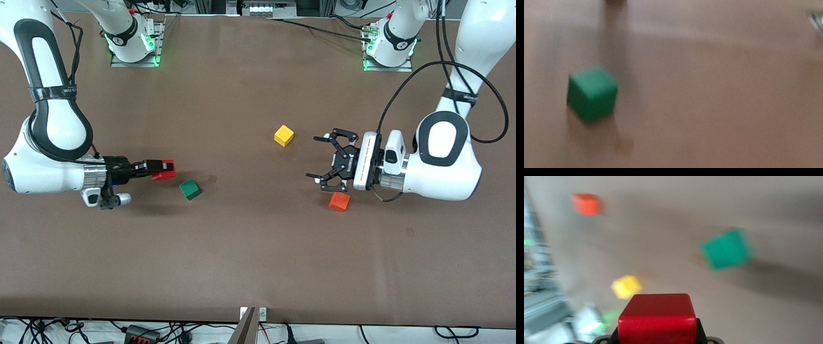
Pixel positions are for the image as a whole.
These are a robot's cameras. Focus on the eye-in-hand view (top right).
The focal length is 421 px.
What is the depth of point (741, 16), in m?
1.00
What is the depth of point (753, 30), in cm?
95.7
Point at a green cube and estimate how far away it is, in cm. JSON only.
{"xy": [591, 95], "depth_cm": 56.3}
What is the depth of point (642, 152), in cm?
57.3
